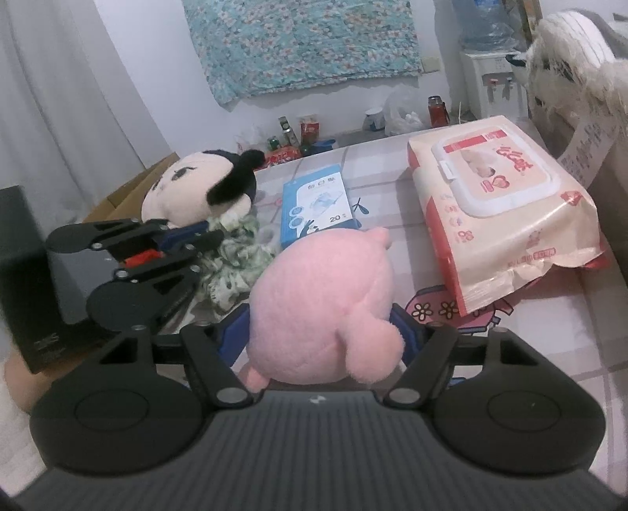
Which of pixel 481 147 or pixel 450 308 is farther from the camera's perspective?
pixel 481 147

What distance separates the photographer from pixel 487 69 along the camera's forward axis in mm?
996

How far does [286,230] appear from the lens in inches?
11.18

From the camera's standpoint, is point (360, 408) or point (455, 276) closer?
point (360, 408)

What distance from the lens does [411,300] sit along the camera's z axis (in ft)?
0.64

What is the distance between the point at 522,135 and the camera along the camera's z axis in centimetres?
19.8

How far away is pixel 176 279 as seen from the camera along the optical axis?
0.17m

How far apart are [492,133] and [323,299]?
0.22 m

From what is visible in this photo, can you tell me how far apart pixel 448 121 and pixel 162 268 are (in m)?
1.38

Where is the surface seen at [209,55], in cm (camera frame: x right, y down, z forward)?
(-67.1, -114.0, 147.3)

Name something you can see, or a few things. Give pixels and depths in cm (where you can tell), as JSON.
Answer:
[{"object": "round pink plush", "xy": [322, 299], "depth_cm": 10.6}, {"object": "cloth", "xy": [236, 260]}, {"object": "blue flat pack", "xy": [318, 204], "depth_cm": 29.4}, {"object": "black box", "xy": [24, 275]}, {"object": "doll", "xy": [196, 181], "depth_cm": 28.7}]

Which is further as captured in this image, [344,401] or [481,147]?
[481,147]

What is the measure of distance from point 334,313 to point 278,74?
5.610 ft

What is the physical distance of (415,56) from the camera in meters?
1.25

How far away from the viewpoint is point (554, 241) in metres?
0.14

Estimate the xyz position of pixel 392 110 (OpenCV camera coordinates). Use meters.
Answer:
(0.372, -0.646, 1.339)

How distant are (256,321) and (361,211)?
20.1cm

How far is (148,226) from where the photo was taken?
21.6cm
